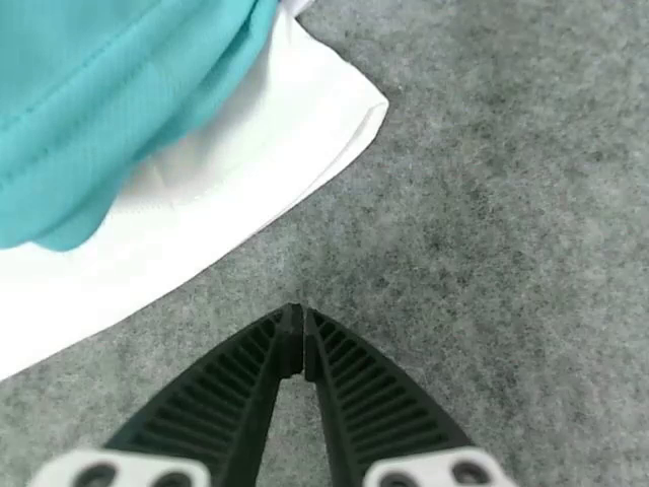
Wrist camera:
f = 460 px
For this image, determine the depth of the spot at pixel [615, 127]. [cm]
Maybe 14.1 centimetres.
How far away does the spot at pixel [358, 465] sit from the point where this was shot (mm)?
Somewhere near 73 millimetres.
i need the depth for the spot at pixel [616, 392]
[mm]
133 millimetres, roughly.
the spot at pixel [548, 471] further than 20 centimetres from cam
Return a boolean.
False
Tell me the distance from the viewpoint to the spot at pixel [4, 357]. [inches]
It's roughly 5.5 inches from the lens.
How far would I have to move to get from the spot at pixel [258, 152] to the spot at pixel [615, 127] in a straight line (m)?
Roughly 0.110 metres in a straight line.
